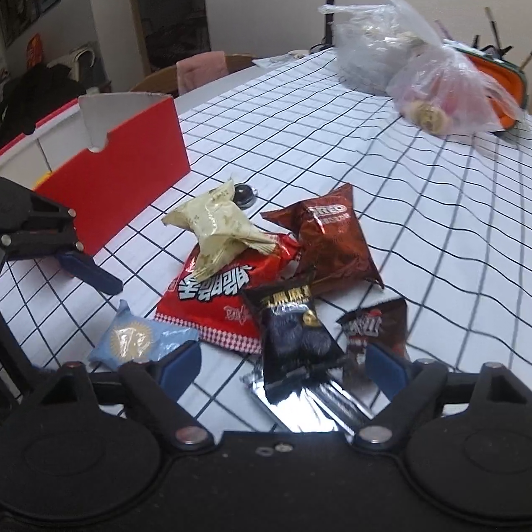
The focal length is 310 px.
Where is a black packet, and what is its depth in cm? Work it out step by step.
Pixel: (299, 349)
Edges: (283, 280), (306, 380)
Apparent span = sqrt((306 - 283)^2 + (380 - 280)^2) = 103 px
Actual span: about 6.4 cm
Distance = focal length * actual span / apparent span = 310 * 6.4 / 103 = 19.3 cm
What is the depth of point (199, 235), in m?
0.212
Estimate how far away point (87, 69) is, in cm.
135.4
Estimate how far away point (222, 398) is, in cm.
20.0
